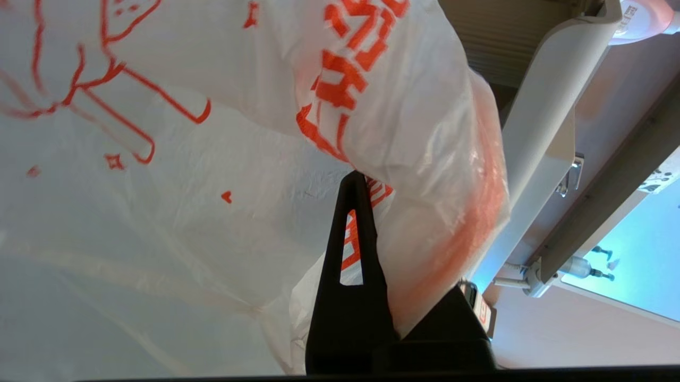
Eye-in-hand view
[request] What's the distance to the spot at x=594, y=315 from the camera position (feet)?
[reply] 4.2
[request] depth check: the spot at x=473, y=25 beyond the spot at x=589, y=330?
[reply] no
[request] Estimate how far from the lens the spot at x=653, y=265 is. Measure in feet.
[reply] 3.4
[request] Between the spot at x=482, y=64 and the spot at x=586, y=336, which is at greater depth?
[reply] spot at x=586, y=336
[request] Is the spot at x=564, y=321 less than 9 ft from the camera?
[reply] yes
